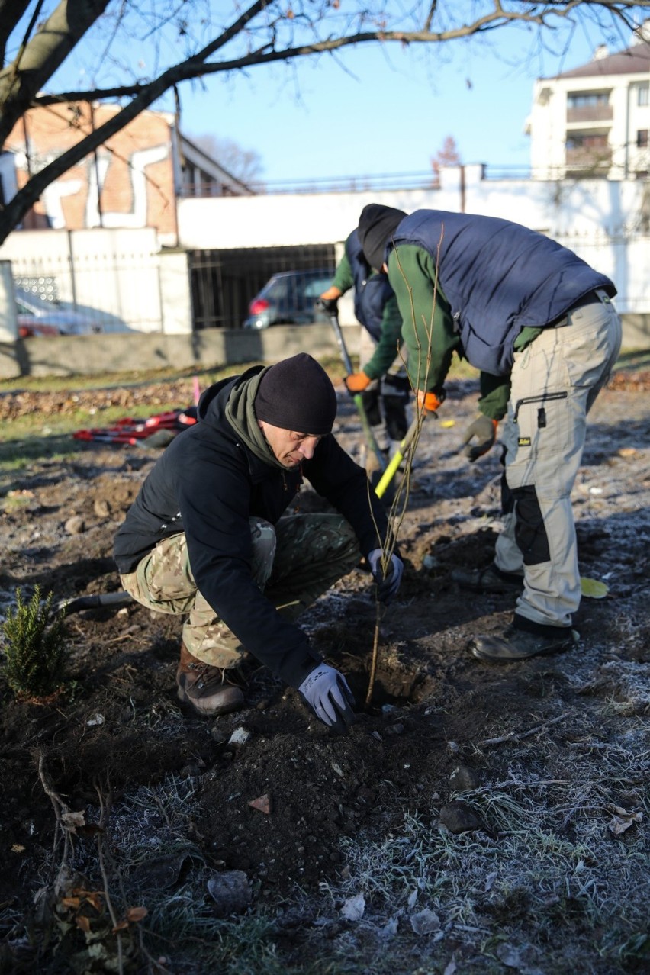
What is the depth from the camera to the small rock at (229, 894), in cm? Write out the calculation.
Edge pixels: (208, 891), (251, 891)
Actual size across the view ≈ 11.3 cm
Size in pixels = 251 - 208 = 43 px
Focal length ≈ 770 px
Distance from the camera = focal length · actual size / size in pixels = 770 · 11.3 / 43 = 202.3 cm
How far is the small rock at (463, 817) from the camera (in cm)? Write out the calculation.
Edge pixels: (439, 820), (481, 820)
Actual size across the view ≈ 12.1 cm
Size in pixels = 481 - 439 = 42 px
Distance from the camera = focal length · actual size / size in pixels = 770 · 12.1 / 42 = 221.8 cm
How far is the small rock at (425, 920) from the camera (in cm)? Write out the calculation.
Edge pixels: (411, 926), (438, 917)
Actual size across the view ≈ 7.1 cm
Size in pixels = √((438 - 411)² + (926 - 917)²) = 28 px
Distance from the camera = focal length · actual size / size in pixels = 770 · 7.1 / 28 = 195.2 cm
